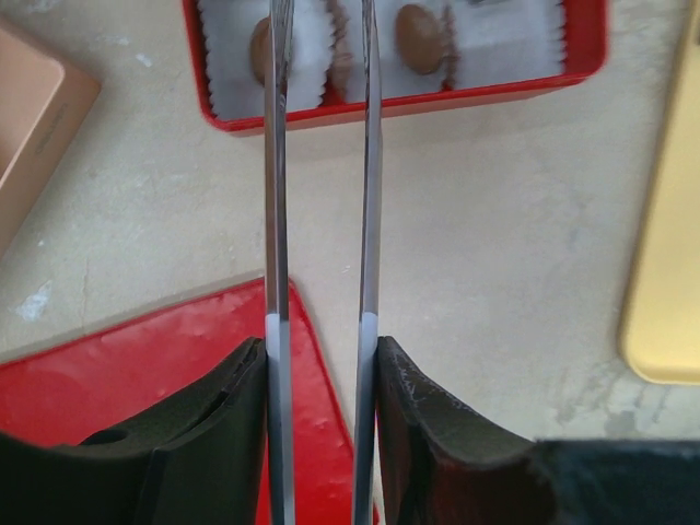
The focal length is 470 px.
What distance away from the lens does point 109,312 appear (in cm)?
28.8

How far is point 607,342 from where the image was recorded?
32.9 cm

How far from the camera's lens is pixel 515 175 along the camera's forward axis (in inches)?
11.73

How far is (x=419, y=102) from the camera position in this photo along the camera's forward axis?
22.7 centimetres

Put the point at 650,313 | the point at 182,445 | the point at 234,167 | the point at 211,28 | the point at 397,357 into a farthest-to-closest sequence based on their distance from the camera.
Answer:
1. the point at 650,313
2. the point at 234,167
3. the point at 211,28
4. the point at 397,357
5. the point at 182,445

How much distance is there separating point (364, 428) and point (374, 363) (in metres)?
0.018

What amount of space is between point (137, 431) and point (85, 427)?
0.905 feet

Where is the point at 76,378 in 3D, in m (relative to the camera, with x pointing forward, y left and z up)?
(0.292, 0.173, -0.073)

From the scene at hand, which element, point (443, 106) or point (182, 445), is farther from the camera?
point (443, 106)

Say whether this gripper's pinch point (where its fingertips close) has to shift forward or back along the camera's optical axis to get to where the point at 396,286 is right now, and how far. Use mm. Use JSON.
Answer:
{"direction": "forward", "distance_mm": 157}

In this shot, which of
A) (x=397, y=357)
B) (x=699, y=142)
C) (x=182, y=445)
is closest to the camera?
(x=182, y=445)

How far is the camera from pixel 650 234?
314 mm

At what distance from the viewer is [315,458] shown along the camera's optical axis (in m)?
0.318

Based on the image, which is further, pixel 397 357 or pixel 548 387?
pixel 548 387

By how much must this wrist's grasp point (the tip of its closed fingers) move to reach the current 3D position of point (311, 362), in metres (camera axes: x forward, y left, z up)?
(0.157, 0.017, -0.038)

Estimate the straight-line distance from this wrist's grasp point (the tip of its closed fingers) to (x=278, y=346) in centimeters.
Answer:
2.6

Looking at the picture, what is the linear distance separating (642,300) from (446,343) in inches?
5.54

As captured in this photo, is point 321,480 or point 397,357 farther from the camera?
point 321,480

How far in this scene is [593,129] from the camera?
297mm

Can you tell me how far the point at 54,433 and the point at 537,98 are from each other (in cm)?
37.2

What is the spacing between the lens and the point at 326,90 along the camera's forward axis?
0.841 ft

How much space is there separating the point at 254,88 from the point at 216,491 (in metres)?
0.233

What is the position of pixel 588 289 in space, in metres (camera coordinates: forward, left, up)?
(0.319, -0.163, -0.018)

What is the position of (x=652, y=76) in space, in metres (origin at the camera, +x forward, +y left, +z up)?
(0.294, -0.190, 0.117)

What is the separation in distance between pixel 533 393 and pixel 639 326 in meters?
0.088

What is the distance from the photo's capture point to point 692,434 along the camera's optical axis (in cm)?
35.3

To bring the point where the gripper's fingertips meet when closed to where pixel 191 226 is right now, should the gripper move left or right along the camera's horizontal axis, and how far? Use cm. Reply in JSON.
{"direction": "left", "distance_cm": 8.7}
